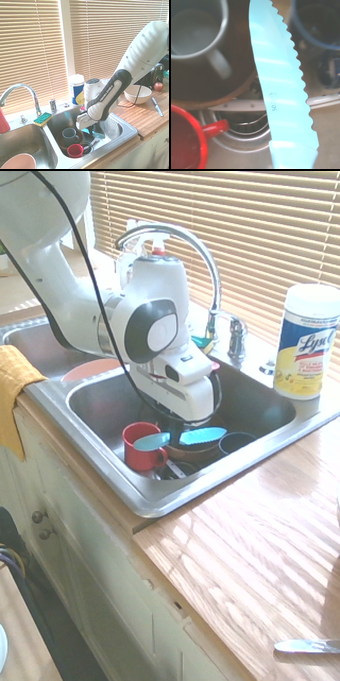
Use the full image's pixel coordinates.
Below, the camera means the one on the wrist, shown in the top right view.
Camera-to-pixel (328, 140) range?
About 27.1cm.
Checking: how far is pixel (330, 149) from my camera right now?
27.0cm from the camera.
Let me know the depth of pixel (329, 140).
About 27.1cm from the camera.
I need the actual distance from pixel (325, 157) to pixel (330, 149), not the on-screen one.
Best guess: 1.2cm.
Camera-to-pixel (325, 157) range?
26.8cm or so.
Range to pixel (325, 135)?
It's roughly 27.1cm from the lens.
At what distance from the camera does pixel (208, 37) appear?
The depth is 23.5cm.
